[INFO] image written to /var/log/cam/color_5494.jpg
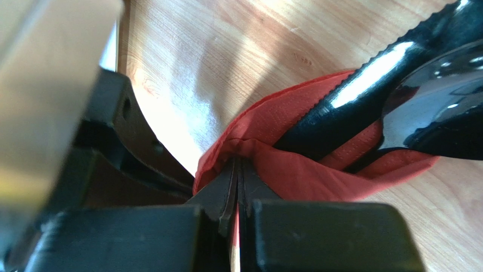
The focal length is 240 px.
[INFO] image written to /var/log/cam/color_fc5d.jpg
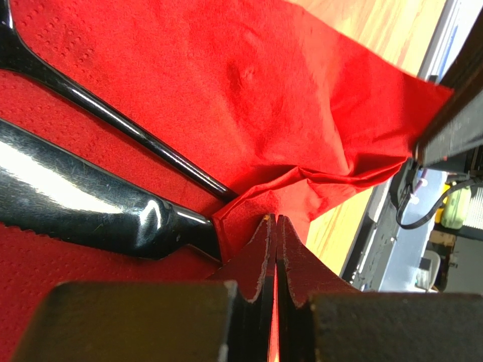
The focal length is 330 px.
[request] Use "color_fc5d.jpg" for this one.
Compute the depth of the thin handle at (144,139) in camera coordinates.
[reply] 3.8 inches
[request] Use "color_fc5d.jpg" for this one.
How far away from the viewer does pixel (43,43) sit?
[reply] 2.9 inches
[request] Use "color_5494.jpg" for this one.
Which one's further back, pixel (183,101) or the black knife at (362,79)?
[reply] Pixel (183,101)
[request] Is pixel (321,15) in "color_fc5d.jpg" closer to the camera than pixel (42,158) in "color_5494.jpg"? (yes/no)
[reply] No
